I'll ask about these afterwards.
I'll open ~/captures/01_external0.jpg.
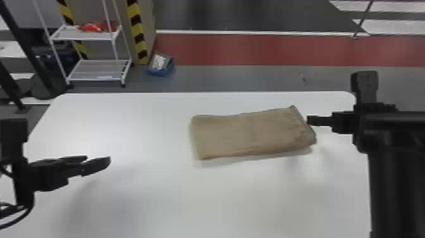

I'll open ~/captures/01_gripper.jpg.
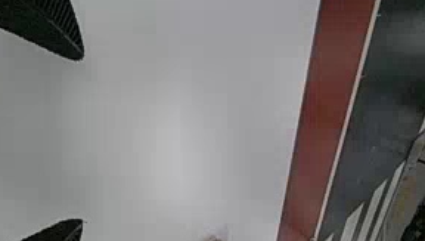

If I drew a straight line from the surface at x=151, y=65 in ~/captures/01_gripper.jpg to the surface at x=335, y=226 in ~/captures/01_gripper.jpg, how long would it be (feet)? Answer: Around 13.6 ft, point to point.
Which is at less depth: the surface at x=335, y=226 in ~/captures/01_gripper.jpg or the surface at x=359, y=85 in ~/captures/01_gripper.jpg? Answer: Pretty sure it's the surface at x=359, y=85 in ~/captures/01_gripper.jpg.
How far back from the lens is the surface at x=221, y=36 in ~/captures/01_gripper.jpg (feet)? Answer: Depth: 1.1 ft.
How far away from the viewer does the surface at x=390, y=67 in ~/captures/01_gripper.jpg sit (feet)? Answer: 10.8 ft.
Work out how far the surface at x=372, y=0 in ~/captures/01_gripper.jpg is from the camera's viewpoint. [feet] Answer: About 8.2 ft from the camera.
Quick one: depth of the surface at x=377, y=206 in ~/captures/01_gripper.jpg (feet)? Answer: Around 17.0 ft.
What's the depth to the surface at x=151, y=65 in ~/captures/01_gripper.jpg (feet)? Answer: Close to 0.9 ft.
